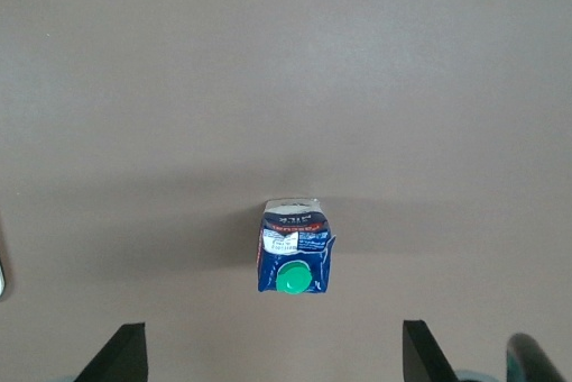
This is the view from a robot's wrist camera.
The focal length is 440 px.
Q: how wide is the green cap, more than 0.77 in? True or false?
A: True.
Q: Depth of the green cap from the viewer? Round it. Tell me briefly.
A: It's roughly 16 in from the lens.
